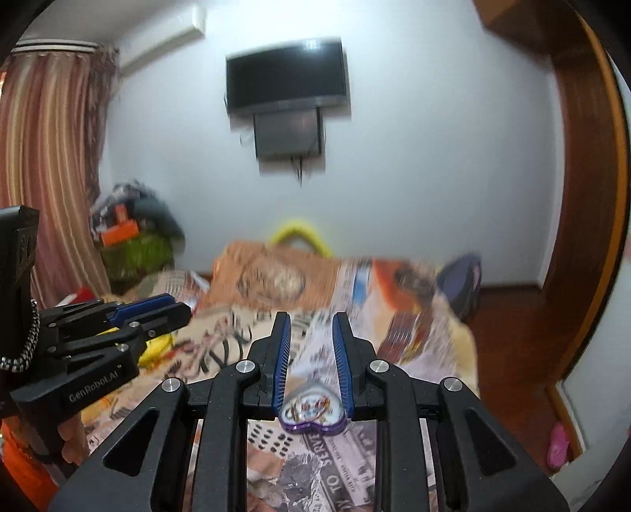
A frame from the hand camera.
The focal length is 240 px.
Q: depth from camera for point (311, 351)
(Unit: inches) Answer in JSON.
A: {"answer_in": 18.0}
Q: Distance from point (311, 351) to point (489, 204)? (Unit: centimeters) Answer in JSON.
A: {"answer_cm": 157.4}
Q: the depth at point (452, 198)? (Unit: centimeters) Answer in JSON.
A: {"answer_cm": 132.0}
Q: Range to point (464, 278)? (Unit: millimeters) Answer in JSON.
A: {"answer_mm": 1236}
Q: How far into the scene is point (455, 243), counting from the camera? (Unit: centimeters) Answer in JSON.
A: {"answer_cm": 143.6}
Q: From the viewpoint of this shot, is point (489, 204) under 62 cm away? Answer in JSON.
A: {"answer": false}
